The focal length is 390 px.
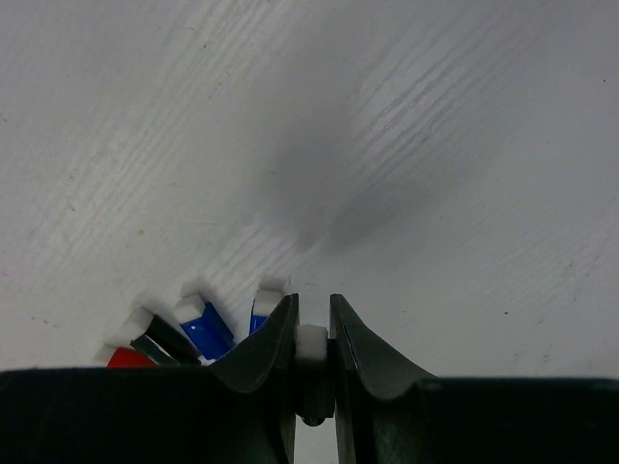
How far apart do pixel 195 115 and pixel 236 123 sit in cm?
1.5

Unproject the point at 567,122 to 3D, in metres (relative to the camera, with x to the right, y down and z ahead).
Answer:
(0.094, -0.040, 0.140)

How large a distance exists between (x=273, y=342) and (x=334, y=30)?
0.327 ft

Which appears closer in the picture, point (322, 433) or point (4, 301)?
point (4, 301)

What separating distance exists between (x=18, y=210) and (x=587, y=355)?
0.884 ft

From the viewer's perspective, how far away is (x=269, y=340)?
96 mm

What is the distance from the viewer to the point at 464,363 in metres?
0.195

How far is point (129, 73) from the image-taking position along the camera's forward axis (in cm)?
13.5

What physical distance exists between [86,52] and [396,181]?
117 millimetres

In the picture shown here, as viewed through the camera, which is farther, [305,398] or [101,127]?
[101,127]

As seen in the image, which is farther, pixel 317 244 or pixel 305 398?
pixel 317 244

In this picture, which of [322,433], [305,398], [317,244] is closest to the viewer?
[305,398]

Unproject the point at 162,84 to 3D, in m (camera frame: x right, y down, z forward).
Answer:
(-0.051, -0.051, 0.137)

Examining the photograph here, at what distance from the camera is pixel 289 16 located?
127 millimetres

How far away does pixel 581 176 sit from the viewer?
149 mm

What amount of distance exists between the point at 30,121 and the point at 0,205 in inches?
1.59

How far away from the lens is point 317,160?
148 mm

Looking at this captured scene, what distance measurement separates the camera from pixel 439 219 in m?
0.159

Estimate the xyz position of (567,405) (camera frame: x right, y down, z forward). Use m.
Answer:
(0.022, 0.014, 0.032)

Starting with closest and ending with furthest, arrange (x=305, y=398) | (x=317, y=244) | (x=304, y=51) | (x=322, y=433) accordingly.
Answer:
(x=305, y=398) < (x=304, y=51) < (x=317, y=244) < (x=322, y=433)

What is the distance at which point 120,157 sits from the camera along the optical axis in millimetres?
149

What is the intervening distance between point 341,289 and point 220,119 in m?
0.087

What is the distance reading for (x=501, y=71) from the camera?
0.133 meters
